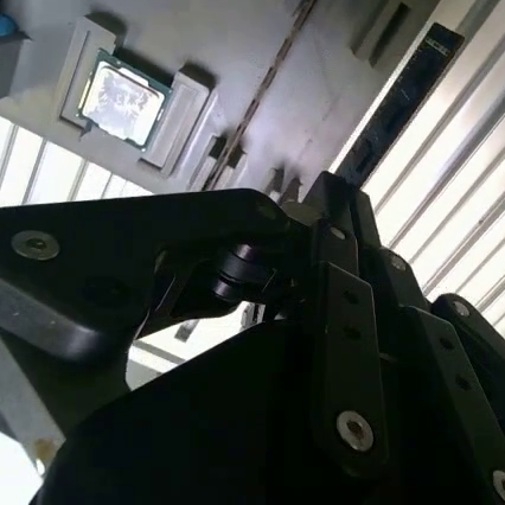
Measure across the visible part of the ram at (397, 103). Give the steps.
Physical span: about 1.1 cm
Endpoints: (385, 95), (413, 114)
Span in pixels = sqrt((413 - 385)^2 + (114 - 95)^2) = 34 px
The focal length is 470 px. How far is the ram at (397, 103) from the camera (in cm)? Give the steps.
Distance from the camera = focal length * physical span / span in pixels = 470 * 1.1 / 34 = 15.2 cm
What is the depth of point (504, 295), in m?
0.304
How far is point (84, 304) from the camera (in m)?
0.068
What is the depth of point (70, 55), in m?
0.218
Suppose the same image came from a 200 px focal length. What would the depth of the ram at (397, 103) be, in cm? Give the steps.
Distance from the camera = focal length * physical span / span in pixels = 200 * 1.1 / 34 = 6.5 cm
